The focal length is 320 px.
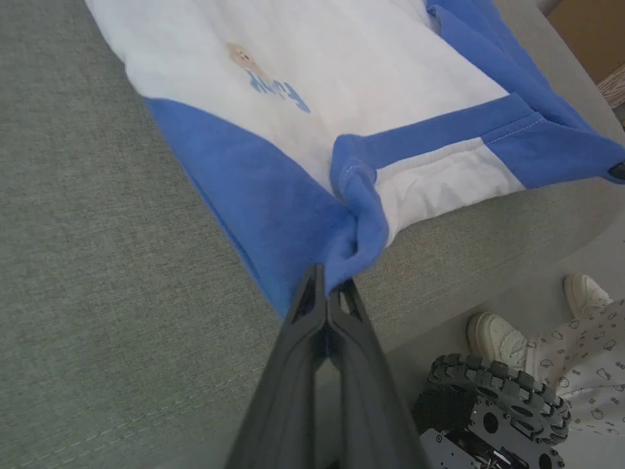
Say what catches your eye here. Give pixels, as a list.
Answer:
- knobbly wheel (497, 397)

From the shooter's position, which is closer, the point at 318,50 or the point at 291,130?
the point at 291,130

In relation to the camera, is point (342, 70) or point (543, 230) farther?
point (543, 230)

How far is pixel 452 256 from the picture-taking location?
0.813 feet

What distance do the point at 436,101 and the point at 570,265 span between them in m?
0.735

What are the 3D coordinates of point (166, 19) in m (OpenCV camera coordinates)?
(-0.066, -0.098, 0.153)

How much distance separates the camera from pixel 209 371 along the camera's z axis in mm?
170

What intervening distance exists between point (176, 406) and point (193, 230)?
90mm

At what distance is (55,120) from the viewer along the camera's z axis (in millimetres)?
169

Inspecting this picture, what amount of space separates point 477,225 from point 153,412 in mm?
266

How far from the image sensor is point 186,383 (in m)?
0.165

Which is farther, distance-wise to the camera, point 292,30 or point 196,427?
point 292,30

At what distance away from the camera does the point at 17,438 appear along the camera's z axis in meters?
0.138

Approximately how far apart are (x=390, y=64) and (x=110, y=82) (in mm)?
186

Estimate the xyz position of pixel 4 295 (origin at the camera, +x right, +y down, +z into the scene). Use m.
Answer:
(-0.135, 0.027, 0.145)

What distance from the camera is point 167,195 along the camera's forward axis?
17.9cm

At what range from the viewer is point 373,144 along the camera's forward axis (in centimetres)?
19.7

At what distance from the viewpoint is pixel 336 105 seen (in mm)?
211
